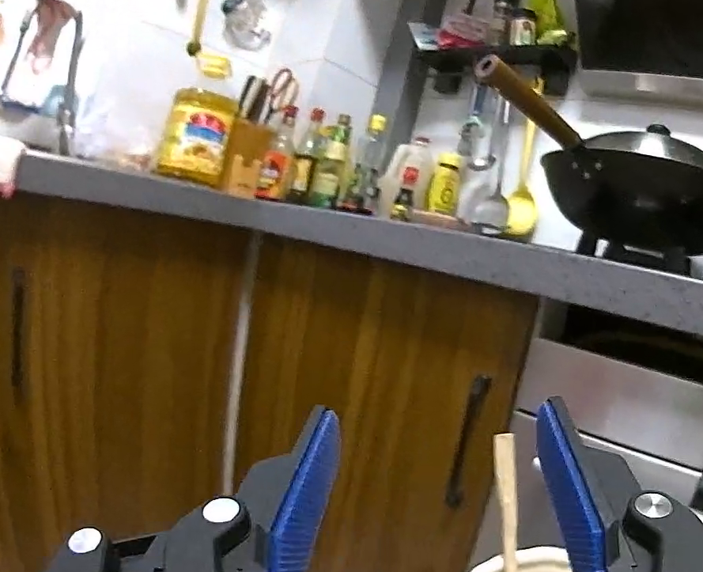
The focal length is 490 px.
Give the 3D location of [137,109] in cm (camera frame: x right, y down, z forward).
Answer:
(-53.6, -42.0, 105.6)

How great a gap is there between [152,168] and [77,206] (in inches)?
19.77

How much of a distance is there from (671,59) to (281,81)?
2.933 feet

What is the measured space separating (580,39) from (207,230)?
2.684 feet

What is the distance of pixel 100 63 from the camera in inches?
38.77

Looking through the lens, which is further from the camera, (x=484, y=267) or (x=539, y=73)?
(x=539, y=73)

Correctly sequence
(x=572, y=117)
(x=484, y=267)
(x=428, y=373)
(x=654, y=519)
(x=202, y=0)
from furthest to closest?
(x=202, y=0)
(x=572, y=117)
(x=428, y=373)
(x=484, y=267)
(x=654, y=519)

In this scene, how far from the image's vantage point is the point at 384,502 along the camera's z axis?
564 millimetres

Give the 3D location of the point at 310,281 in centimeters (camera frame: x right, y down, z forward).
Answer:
(-5.7, -0.7, 67.6)

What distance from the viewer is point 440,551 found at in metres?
0.501

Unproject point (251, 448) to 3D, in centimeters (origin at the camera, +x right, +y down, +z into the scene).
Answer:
(-17.4, 26.6, 76.8)

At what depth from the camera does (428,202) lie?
1.144 metres

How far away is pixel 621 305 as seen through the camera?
1.181ft

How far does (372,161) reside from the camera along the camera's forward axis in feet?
3.665

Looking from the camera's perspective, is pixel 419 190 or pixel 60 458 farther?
pixel 419 190

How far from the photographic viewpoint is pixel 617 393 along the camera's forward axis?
0.380 metres

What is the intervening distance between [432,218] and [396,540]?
672 mm

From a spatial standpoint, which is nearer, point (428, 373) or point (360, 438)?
point (428, 373)

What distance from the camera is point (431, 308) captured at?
0.532m

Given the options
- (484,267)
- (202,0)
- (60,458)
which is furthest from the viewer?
(202,0)

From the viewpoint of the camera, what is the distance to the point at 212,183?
1087 mm

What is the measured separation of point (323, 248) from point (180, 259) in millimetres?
217

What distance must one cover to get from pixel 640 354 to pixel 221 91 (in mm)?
1054
